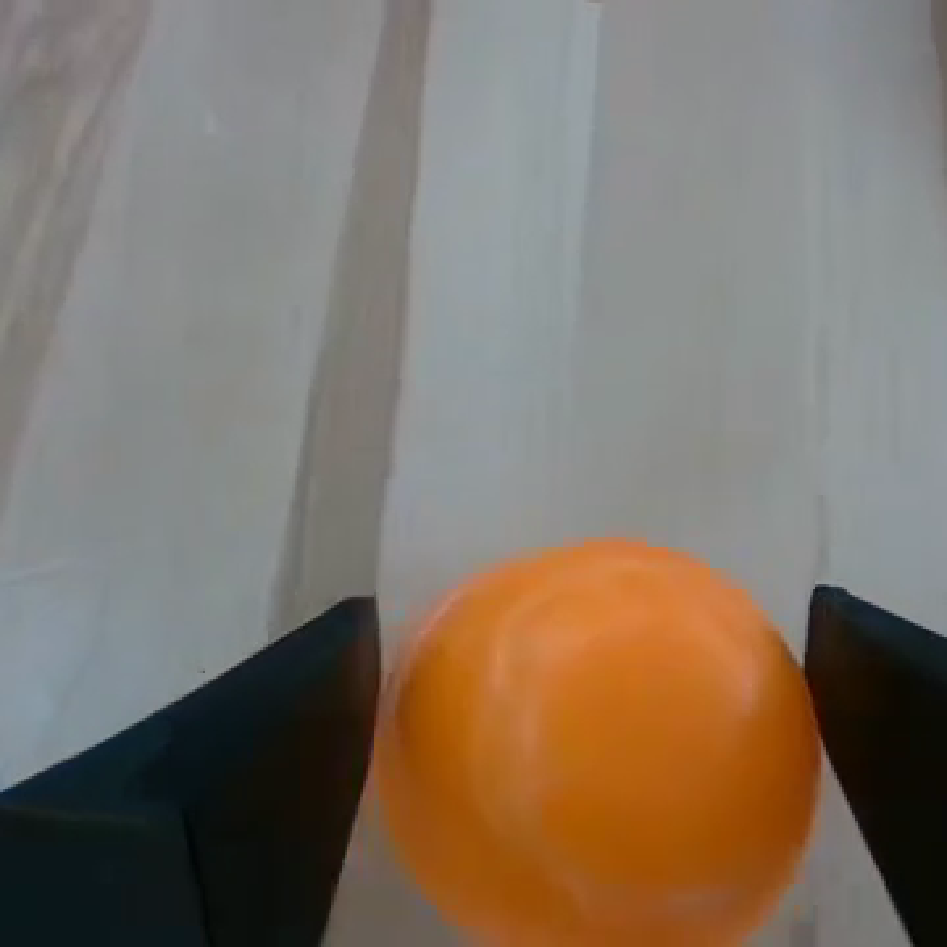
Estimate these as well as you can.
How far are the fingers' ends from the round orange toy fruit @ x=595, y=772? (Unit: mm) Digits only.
22
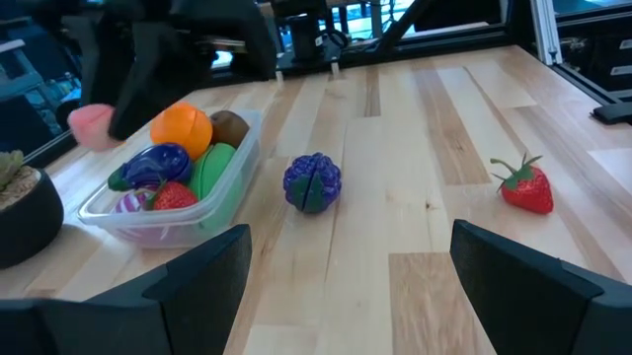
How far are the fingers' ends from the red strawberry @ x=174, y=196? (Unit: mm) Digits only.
176
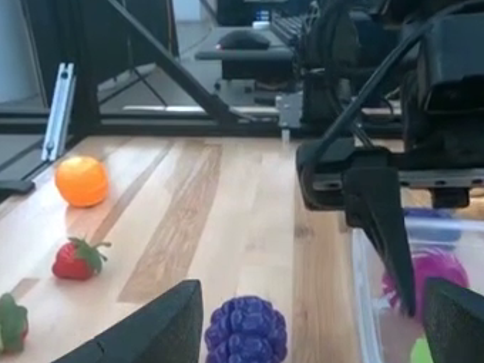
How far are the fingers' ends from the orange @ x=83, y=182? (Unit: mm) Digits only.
427
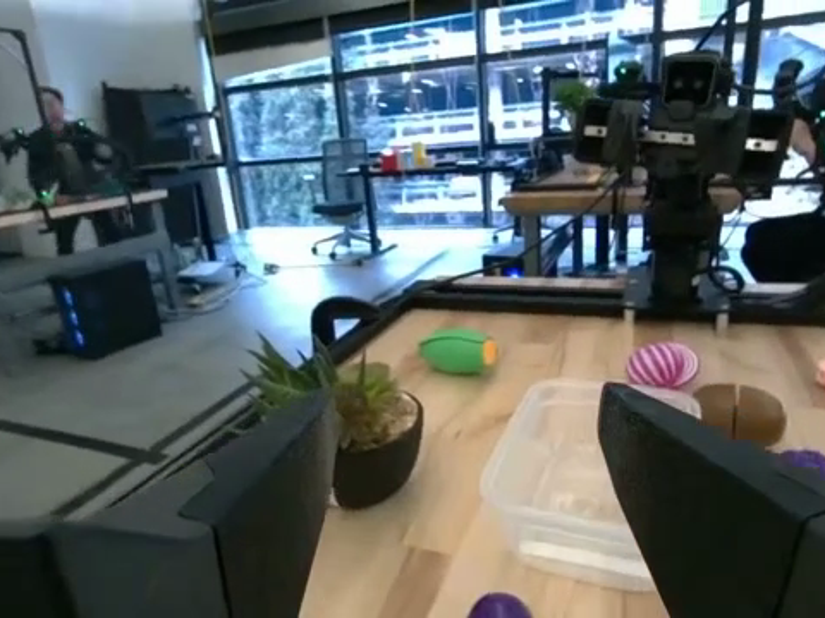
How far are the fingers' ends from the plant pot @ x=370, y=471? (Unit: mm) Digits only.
282
